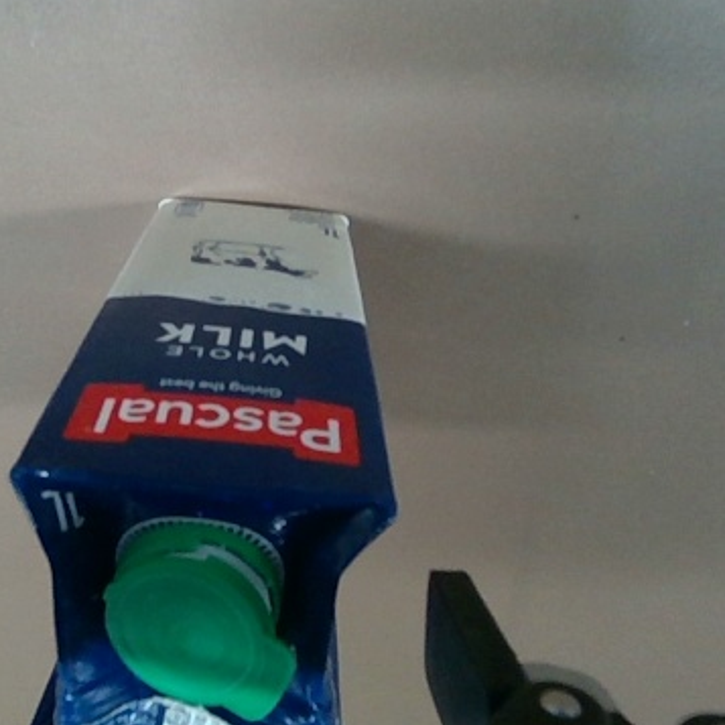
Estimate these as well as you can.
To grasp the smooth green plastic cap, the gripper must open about 2.9 centimeters.
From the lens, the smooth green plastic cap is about 13.2 centimeters away.
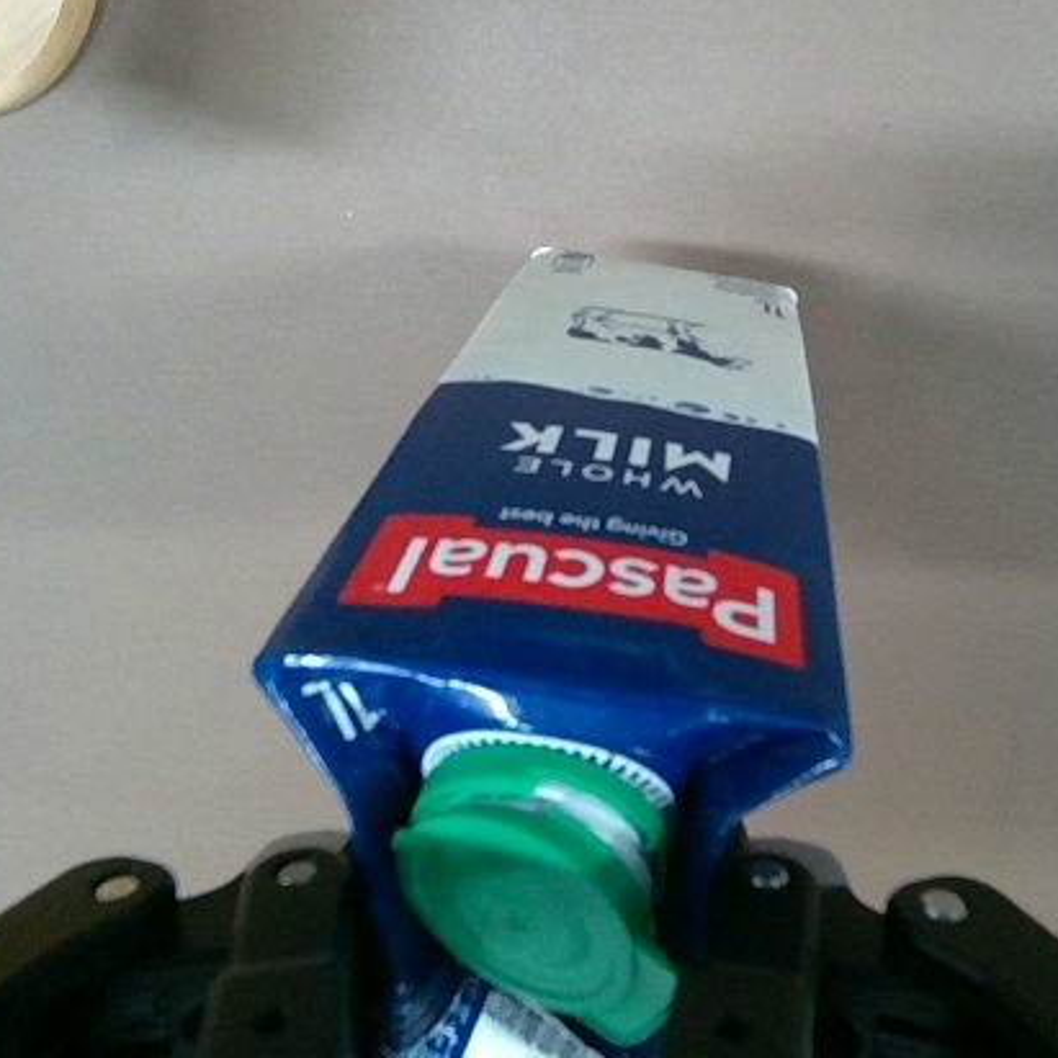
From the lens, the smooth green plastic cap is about 10.3 centimeters away.
